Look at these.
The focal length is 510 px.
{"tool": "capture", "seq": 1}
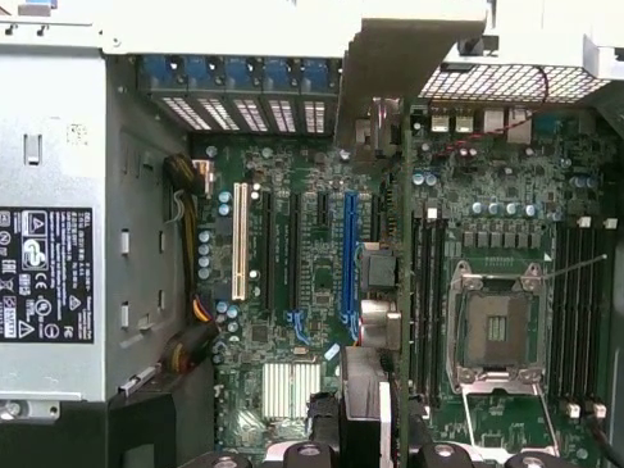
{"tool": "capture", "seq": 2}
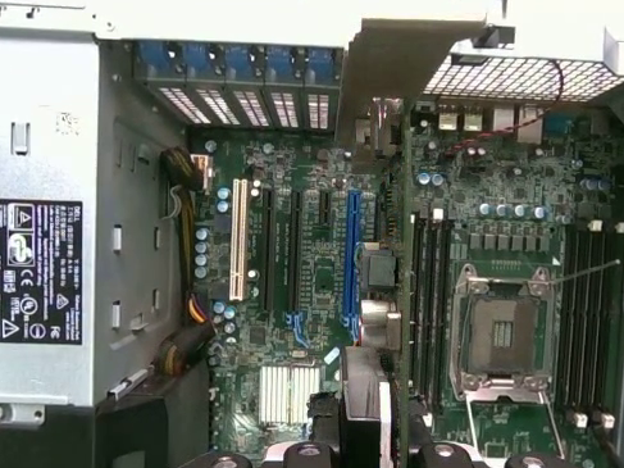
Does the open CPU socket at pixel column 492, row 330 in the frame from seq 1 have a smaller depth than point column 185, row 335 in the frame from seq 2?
Nope.
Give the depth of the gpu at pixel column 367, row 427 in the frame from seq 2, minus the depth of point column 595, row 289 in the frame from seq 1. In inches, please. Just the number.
-10.2
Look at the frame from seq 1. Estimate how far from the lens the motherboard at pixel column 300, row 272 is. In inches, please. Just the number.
15.1
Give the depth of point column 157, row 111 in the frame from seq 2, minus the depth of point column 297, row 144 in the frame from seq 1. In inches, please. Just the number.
-3.0
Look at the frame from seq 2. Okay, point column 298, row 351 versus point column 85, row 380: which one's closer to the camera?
point column 85, row 380
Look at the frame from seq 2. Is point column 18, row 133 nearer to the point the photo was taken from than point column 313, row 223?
Yep.
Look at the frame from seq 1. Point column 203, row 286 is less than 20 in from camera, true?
Yep.
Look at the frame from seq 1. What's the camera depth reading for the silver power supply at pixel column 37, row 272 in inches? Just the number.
9.5
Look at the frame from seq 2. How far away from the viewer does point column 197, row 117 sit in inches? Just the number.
13.5
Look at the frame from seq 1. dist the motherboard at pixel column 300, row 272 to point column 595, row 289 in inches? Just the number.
9.0
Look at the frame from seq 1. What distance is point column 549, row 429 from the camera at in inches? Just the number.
14.3
